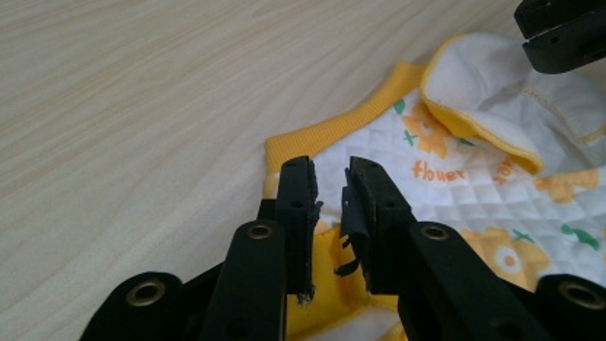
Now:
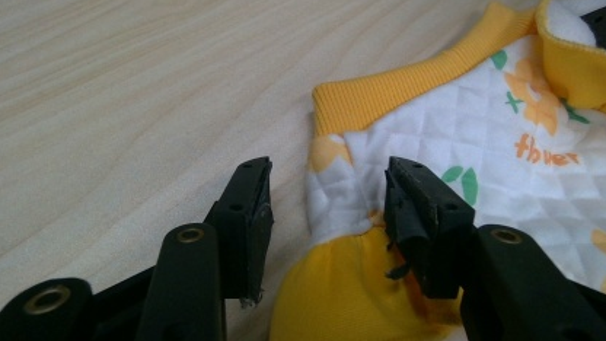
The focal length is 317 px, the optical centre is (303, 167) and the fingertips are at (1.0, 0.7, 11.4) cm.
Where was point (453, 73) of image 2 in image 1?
[366, 120]
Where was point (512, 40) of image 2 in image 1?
[409, 90]
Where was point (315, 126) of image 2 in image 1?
[267, 169]
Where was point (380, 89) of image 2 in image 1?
[314, 136]
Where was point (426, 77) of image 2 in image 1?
[347, 125]
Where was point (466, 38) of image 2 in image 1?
[377, 92]
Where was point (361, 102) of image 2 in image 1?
[300, 147]
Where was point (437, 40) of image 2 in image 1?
[365, 90]
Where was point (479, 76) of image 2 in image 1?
[384, 120]
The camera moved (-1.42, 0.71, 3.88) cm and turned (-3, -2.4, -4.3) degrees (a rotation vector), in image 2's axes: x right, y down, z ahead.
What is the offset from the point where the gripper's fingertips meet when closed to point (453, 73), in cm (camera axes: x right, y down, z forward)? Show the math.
Match in image 1: (366, 120)
Lens distortion: small
Corrected for the turn = (366, 120) rotated by (3, 2.4, 4.3) degrees = (385, 108)
Disparity in x = 385 - 453 = -68 px
Pixels from centre = 385 - 303 = 82 px
Depth = (focal length * move right - pixels from centre * move ahead) / disparity = (317 * (-1.42) - 82 * 3.88) / (-68) = (-450.14 - 318.16) / (-68) = -768.3 / (-68) = 11.3 cm
Right of the camera = (x - centre x) * depth / focal length = (453 - 303) * 11.3 / 317 = 5.3 cm
Down from the camera = (y - centre y) * depth / focal length = (73 - 167) * 11.3 / 317 = -3.4 cm
Offset = (right, down, depth) - fingertips = (5.3, -3.4, 11.3) - (1.0, 0.7, 11.4) = (4.3, -4.1, -0.1) cm
Is that point where the fingertips would close? no
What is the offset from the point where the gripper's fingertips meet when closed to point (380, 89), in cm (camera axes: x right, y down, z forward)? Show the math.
Match in image 1: (314, 136)
Lens distortion: small
Corrected for the turn = (314, 136) rotated by (3, 2.4, 4.3) degrees = (330, 120)
Disparity in x = 330 - 380 = -50 px
Pixels from centre = 330 - 303 = 27 px
Depth = (focal length * move right - pixels from centre * move ahead) / disparity = (317 * (-1.42) - 27 * 3.88) / (-50) = (-450.14 - 104.76) / (-50) = -554.9 / (-50) = 11.1 cm
Right of the camera = (x - centre x) * depth / focal length = (380 - 303) * 11.1 / 317 = 2.7 cm
Down from the camera = (y - centre y) * depth / focal length = (89 - 167) * 11.1 / 317 = -2.7 cm
Offset = (right, down, depth) - fingertips = (2.7, -2.7, 11.1) - (1.0, 0.7, 11.4) = (1.7, -3.4, -0.3) cm
Is that point where the fingertips would close? no
